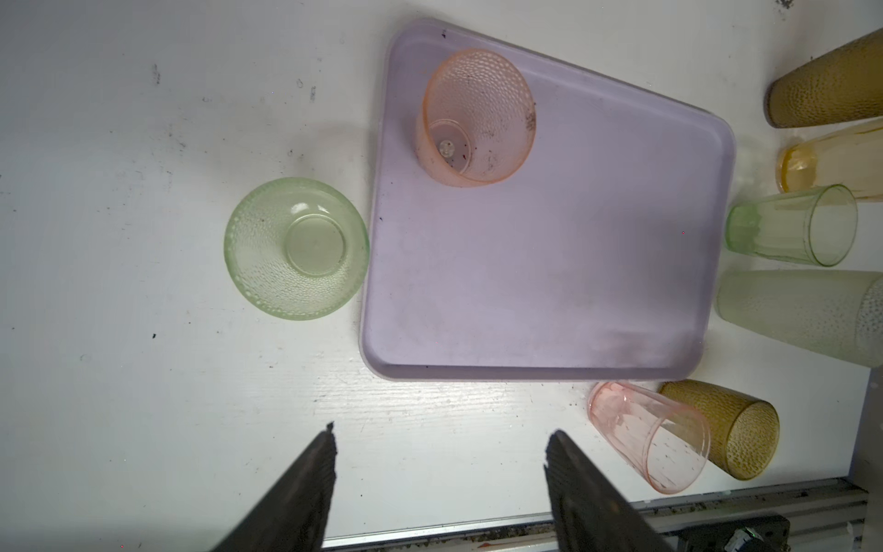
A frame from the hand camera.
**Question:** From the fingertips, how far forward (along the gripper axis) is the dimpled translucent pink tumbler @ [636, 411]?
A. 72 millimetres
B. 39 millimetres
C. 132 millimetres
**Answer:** C

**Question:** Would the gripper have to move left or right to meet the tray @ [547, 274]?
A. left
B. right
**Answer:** B

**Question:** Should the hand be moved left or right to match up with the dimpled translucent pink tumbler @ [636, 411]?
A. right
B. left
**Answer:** A

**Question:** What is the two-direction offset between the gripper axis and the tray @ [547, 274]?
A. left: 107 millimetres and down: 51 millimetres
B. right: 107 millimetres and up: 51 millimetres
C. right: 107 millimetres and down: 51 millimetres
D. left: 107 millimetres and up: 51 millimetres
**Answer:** C

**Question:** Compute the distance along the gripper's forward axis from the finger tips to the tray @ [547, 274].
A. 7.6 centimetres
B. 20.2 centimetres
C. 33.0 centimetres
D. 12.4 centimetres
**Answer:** B

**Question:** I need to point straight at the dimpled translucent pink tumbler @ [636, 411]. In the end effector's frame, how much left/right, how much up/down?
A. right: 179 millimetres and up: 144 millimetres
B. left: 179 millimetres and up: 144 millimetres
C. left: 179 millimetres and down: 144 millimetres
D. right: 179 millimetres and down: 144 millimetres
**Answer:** D

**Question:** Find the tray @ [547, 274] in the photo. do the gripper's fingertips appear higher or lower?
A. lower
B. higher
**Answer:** A

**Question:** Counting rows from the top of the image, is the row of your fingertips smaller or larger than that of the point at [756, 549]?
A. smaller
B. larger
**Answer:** A

